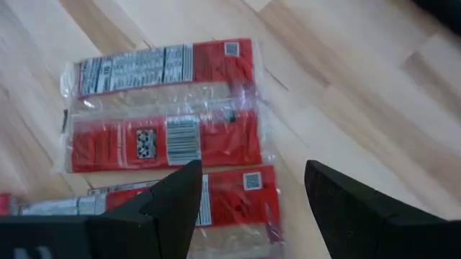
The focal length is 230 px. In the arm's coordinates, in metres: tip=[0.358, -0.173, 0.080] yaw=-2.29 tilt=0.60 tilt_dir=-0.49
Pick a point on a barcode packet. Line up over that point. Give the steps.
Barcode packet: at (238, 233)
Going straight down, the gripper lands at: (259, 175)
Error right in the picture ≈ -0.018 m
Error up in the picture ≈ -0.043 m
Picture right, in the arm's axes = (cos(yaw), sin(yaw)) = (cos(-2.29), sin(-2.29)) = (-0.659, -0.752)
Picture up, in the arm's axes = (-sin(yaw), cos(yaw)) = (0.752, -0.659)
Move = error right · picture right + error up · picture up = -0.018 · (-0.659, -0.752) + (-0.043) · (0.752, -0.659) = (-0.020, 0.042) m
New position = tip + move = (0.358, -0.173) + (-0.020, 0.042) = (0.338, -0.131) m
Distance to move = √((-0.020)² + 0.042²) = 0.047 m
Lined up to begin with (within 0.02 m)? 0.047 ≥ 0.02, so no
